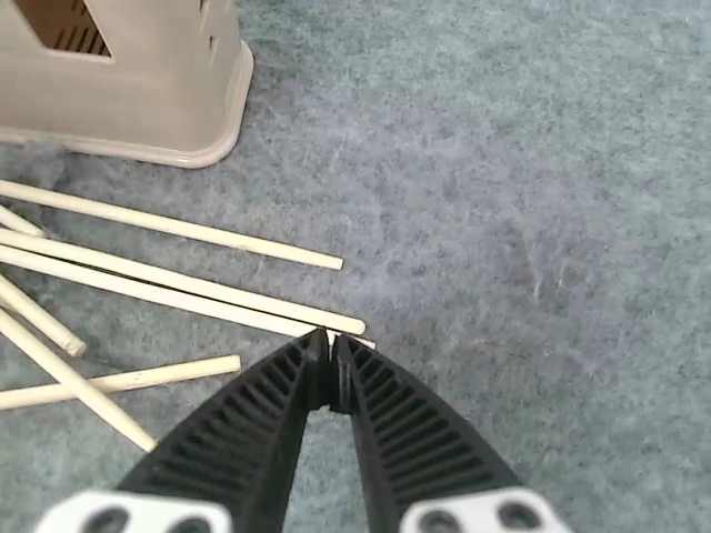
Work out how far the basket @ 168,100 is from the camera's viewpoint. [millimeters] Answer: 176 millimeters
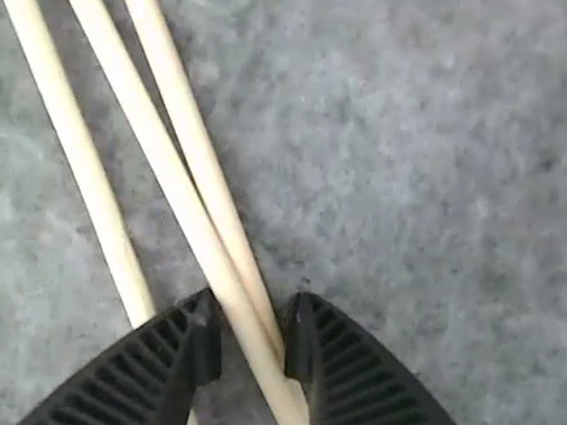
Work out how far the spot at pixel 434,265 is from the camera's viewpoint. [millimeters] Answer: 119 millimeters
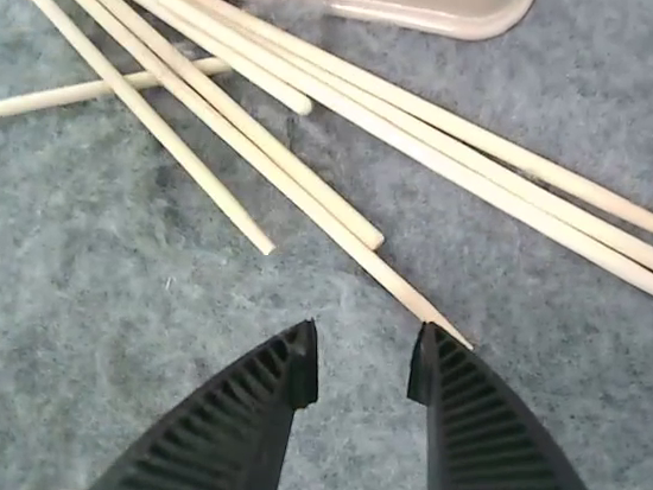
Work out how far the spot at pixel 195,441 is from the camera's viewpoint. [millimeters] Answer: 91 millimeters
